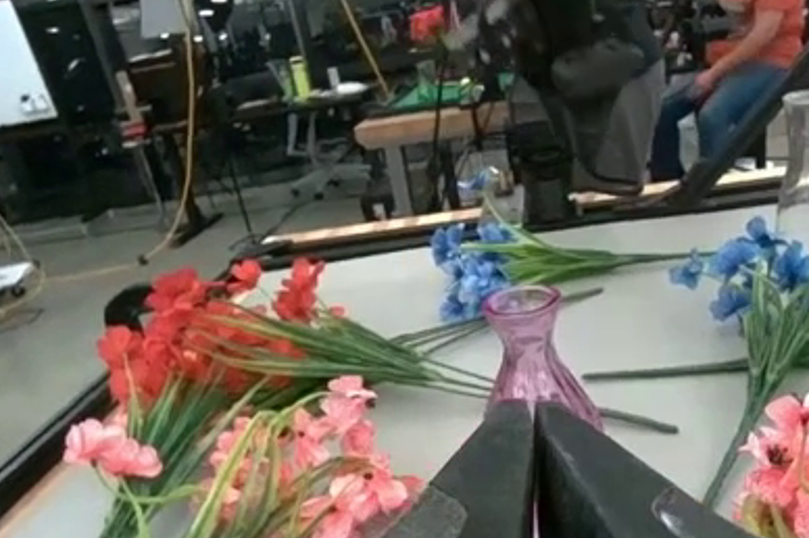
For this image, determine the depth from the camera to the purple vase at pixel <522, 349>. 316 millimeters
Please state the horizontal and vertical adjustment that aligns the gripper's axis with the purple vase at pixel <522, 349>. right by 14 millimeters, then down by 67 millimeters
